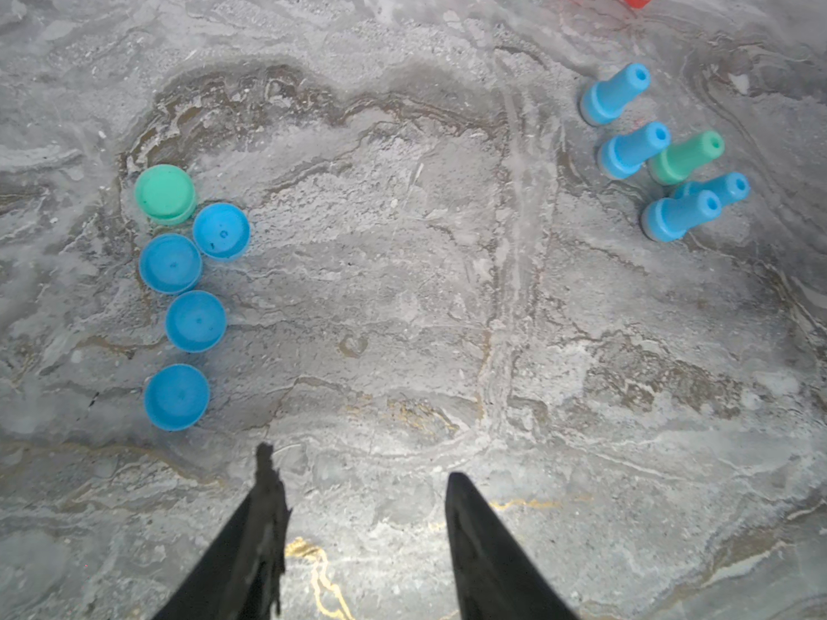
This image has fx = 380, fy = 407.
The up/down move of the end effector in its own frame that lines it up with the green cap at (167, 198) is 0.040 meters up.
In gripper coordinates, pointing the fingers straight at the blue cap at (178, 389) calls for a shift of 0.083 meters left and 0.027 meters down.
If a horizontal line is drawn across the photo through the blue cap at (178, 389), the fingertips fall below it.
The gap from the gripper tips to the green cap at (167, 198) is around 0.155 meters.
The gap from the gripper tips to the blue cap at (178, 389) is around 0.109 meters.
